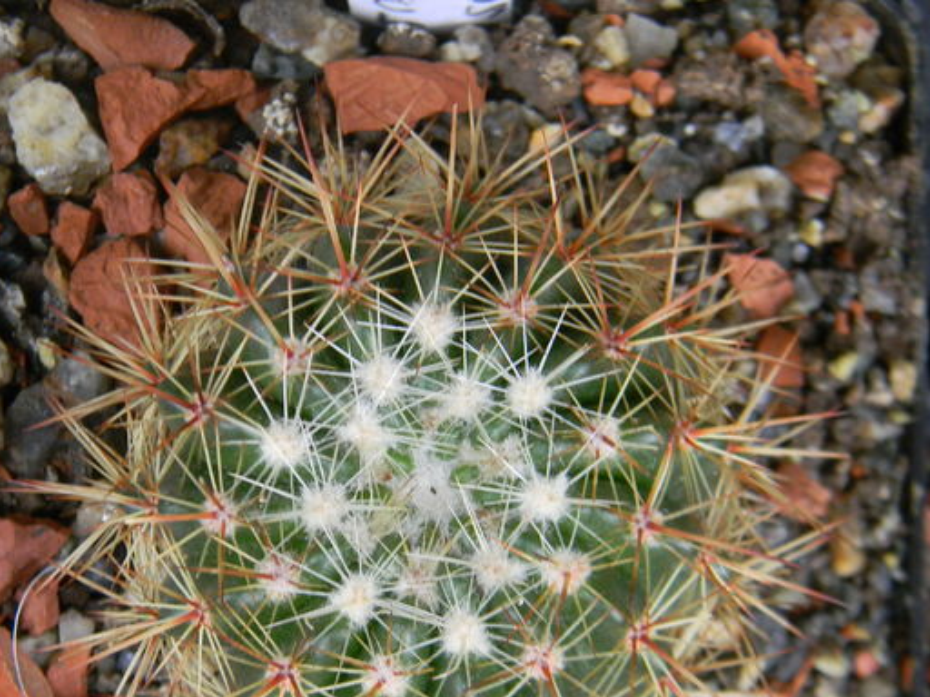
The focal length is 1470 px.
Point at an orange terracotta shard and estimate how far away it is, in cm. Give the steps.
Pixel: (396, 91)
Endpoints: (329, 93), (480, 88)
Span in the image = sqrt((480 - 329)**2 + (93 - 88)**2) = 151 px
True span ~ 1.2 cm
Distance from the camera = focal length * true span / span in the image = 1470 * 1.2 / 151 = 11.7 cm
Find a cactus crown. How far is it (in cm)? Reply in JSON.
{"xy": [431, 494], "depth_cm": 9.1}
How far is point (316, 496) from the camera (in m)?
0.088
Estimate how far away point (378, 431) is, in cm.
8.8
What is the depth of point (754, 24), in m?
0.120
